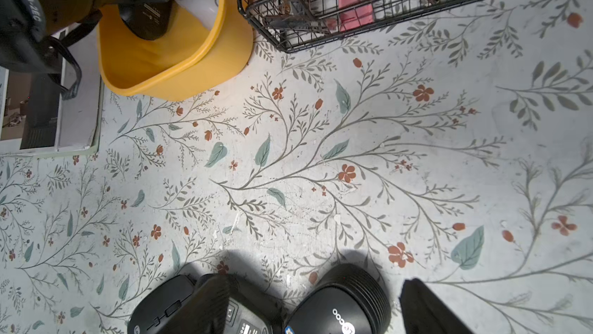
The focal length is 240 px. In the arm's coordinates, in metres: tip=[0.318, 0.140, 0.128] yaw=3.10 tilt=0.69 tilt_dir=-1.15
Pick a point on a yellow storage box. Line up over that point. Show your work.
Yellow storage box: pixel (177, 65)
Where the gripper would land: (365, 236)
Offset right in the picture ~ -0.153 m
Offset up in the picture ~ 0.139 m
Picture right, in the arm's axes = (cos(yaw), sin(yaw)) = (cos(3.10), sin(3.10)) = (-0.999, 0.042)
Picture up, in the arm's axes = (-sin(yaw), cos(yaw)) = (-0.042, -0.999)
Move = offset right * picture right + offset up * picture up = -0.153 * (-0.999, 0.042) + 0.139 * (-0.042, -0.999) = (0.147, -0.145) m
Target = tip + move = (0.318, 0.140) + (0.147, -0.145) = (0.465, -0.005) m
Distance to move = sqrt(0.147**2 + (-0.145)**2) = 0.206 m
Lined up before moving (within 0.02 m)? 0.206 >= 0.02, so no
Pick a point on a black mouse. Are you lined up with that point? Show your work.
Black mouse: pixel (337, 323)
Where the gripper would land: (365, 236)
Offset right in the picture ~ -0.018 m
Offset up in the picture ~ -0.056 m
Picture right, in the arm's axes = (cos(yaw), sin(yaw)) = (cos(3.10), sin(3.10)) = (-0.999, 0.042)
Picture up, in the arm's axes = (-sin(yaw), cos(yaw)) = (-0.042, -0.999)
Move = offset right * picture right + offset up * picture up = -0.018 * (-0.999, 0.042) + (-0.056) * (-0.042, -0.999) = (0.020, 0.055) m
Target = tip + move = (0.318, 0.140) + (0.020, 0.055) = (0.338, 0.195) m
Distance to move = sqrt(0.020**2 + 0.055**2) = 0.059 m
Lined up (within 0.02 m)? 0.059 >= 0.02, so no
